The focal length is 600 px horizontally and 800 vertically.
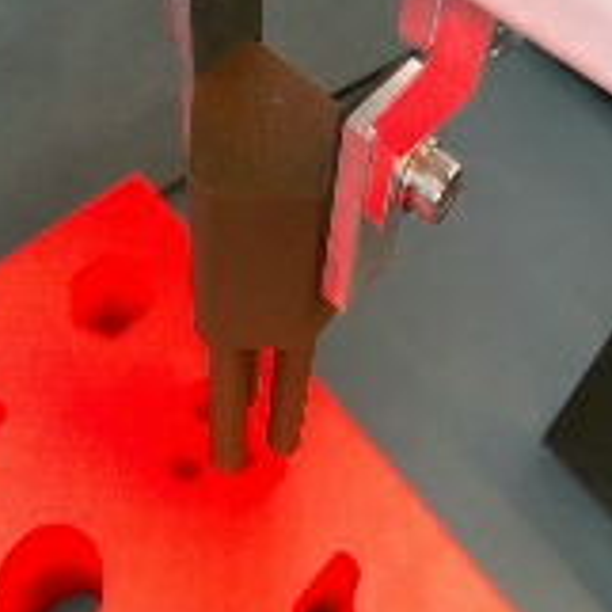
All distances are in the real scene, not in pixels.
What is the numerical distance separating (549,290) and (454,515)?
132 millimetres

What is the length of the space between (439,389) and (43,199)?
219 millimetres

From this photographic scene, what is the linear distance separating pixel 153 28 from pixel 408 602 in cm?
26.4

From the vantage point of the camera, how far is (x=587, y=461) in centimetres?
28.6

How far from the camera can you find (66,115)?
30.9 cm

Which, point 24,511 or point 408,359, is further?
point 408,359

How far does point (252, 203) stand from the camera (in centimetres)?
12.3

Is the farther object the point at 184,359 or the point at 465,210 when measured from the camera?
the point at 465,210

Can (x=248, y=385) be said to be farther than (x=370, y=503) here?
No

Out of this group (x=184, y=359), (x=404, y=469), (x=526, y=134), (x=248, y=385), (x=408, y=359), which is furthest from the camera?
(x=526, y=134)

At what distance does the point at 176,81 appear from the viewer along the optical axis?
343mm

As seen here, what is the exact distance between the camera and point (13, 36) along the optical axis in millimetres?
291

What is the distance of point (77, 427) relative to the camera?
0.213 m

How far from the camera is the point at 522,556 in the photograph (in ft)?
0.887

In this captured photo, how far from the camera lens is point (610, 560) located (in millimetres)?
276

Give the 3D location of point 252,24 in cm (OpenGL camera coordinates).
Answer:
(-1.3, 5.0, -14.1)

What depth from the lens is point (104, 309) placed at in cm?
26.9

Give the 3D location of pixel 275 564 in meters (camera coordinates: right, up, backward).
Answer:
(-0.010, -0.066, -0.200)

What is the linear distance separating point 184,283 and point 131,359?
0.037 meters

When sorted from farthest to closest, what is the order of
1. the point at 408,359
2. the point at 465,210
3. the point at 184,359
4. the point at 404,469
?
the point at 465,210 → the point at 408,359 → the point at 404,469 → the point at 184,359

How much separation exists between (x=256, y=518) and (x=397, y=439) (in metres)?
0.104

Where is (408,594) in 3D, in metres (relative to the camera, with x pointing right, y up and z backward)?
(0.034, -0.073, -0.202)
